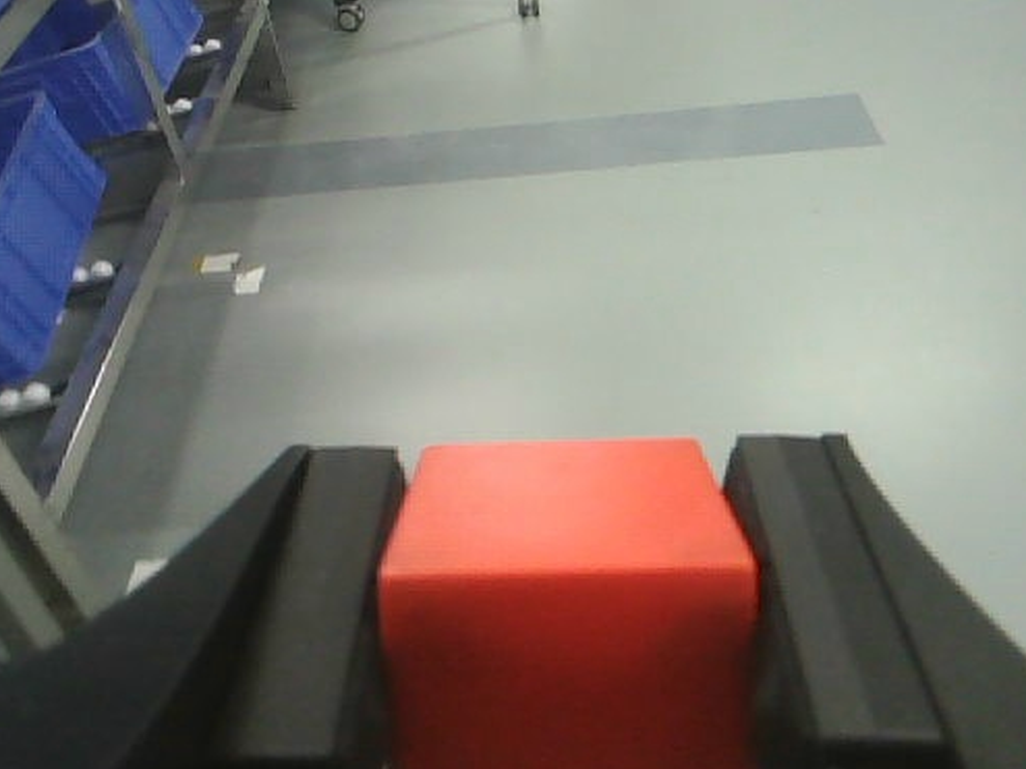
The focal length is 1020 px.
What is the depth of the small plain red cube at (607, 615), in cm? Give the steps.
True size ≈ 3.5 cm
Edge pixels: (380, 615), (757, 615)
Size in the image = 757 - 380 = 377 px
Depth = focal length * true size / size in the image = 1020 * 3.5 / 377 = 9.5 cm
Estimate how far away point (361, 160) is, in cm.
202.5
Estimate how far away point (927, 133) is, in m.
1.953
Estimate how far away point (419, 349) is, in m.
1.594
